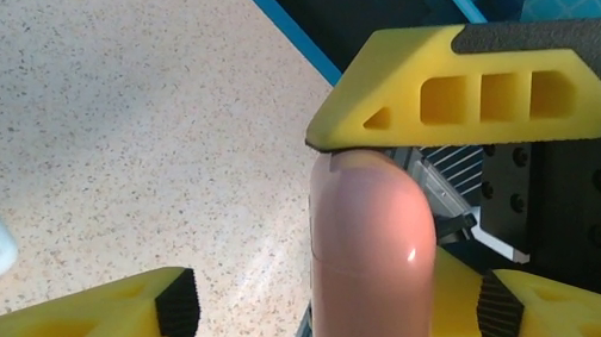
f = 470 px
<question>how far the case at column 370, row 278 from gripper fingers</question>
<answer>About 0.024 metres.</answer>
